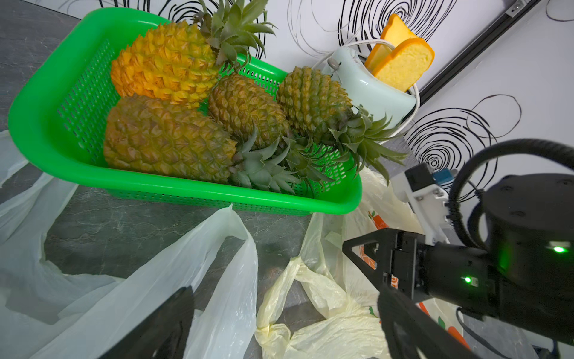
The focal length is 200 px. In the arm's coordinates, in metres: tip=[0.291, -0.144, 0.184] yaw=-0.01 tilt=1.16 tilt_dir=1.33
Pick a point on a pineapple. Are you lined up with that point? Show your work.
Pineapple: at (162, 138)
Going straight down, the gripper lands at: (216, 317)
Offset right in the picture ≈ -0.092 m
Offset up in the picture ≈ 0.131 m
Picture right, in the arm's axes = (cos(yaw), sin(yaw)) = (cos(-0.01), sin(-0.01)) = (1.000, -0.010)
Picture up, in the arm's axes = (-sin(yaw), cos(yaw)) = (0.010, 1.000)
Move = offset right · picture right + offset up · picture up = -0.092 · (1.000, -0.010) + 0.131 · (0.010, 1.000) = (-0.091, 0.132) m
Goal = tip + move = (0.291, -0.144) + (-0.091, 0.132) = (0.200, -0.012) m
Distance to move = √((-0.091)² + 0.132²) = 0.160 m
Lined up (within 0.02 m)? 0.160 ≥ 0.02, so no
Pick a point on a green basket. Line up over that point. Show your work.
Green basket: at (60, 107)
Going straight down, the gripper lands at: (216, 317)
Offset right in the picture ≈ -0.179 m
Offset up in the picture ≈ 0.143 m
Picture right, in the arm's axes = (cos(yaw), sin(yaw)) = (cos(-0.01), sin(-0.01)) = (1.000, -0.010)
Picture up, in the arm's axes = (-sin(yaw), cos(yaw)) = (0.010, 1.000)
Move = offset right · picture right + offset up · picture up = -0.179 · (1.000, -0.010) + 0.143 · (0.010, 1.000) = (-0.178, 0.145) m
Goal = tip + move = (0.291, -0.144) + (-0.178, 0.145) = (0.113, 0.001) m
Distance to move = √((-0.178)² + 0.145²) = 0.230 m
Lined up to begin with (within 0.02 m)? 0.230 ≥ 0.02, so no
